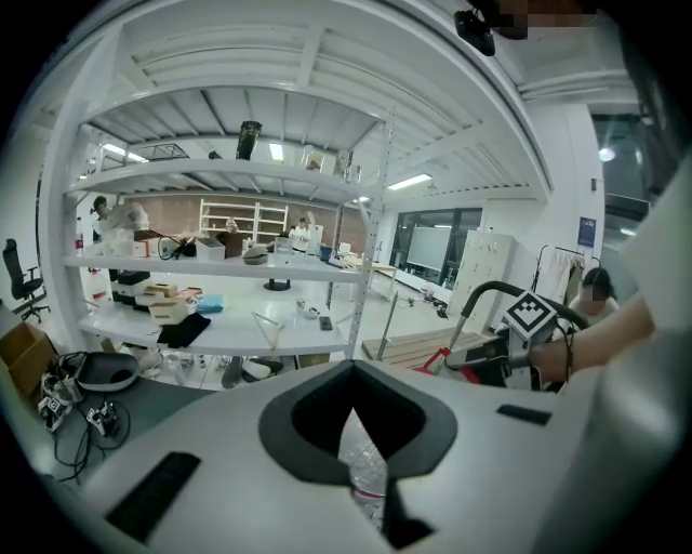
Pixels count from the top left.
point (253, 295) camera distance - 2.59m.
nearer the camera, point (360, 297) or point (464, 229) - Point (360, 297).
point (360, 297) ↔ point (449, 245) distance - 4.16m.
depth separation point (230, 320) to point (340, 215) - 0.35m.
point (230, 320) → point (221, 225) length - 5.50m.
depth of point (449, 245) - 3.95m.
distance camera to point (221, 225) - 4.50m.
